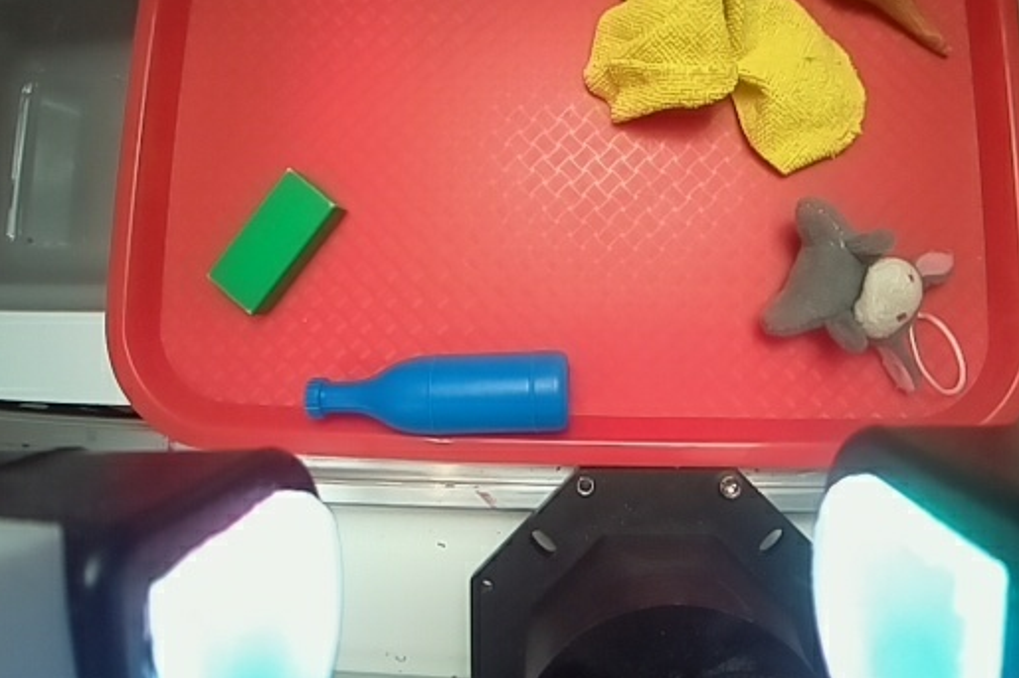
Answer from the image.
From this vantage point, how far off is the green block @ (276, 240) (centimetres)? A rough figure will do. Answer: 29 centimetres.
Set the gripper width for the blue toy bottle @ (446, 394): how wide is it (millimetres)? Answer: 31 millimetres.
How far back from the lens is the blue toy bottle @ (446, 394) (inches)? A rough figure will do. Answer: 11 inches.
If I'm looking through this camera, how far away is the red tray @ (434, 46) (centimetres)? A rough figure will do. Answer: 31 centimetres.
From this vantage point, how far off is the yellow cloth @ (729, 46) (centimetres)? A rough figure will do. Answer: 27 centimetres.
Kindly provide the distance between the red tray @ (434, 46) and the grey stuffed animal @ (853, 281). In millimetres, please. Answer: 219 millimetres.
